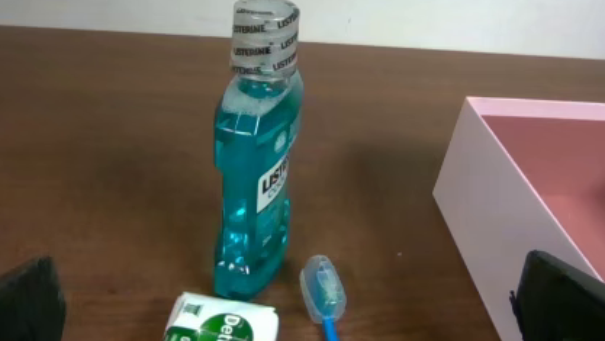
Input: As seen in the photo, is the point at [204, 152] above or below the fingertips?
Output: In the photo, the point at [204, 152] is above the fingertips.
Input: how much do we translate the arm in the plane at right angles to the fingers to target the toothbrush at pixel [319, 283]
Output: You'd go 15 mm to the right and 139 mm down.
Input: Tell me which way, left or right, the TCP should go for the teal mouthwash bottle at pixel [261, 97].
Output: Confirmed: left.
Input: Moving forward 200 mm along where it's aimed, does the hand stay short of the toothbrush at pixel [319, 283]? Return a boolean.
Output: False
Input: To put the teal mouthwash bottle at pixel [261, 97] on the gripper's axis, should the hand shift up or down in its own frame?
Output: In gripper coordinates, pointing straight at the teal mouthwash bottle at pixel [261, 97] requires the gripper to move down.
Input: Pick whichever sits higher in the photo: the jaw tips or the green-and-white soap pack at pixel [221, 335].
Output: In the photo, the jaw tips appear higher than the green-and-white soap pack at pixel [221, 335].
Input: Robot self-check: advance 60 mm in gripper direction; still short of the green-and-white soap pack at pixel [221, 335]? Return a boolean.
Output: True
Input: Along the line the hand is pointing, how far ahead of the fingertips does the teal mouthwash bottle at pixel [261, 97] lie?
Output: 134 mm from the fingertips.
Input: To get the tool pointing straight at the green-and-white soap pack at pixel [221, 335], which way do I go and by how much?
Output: Move 35 mm to the left and 126 mm down.
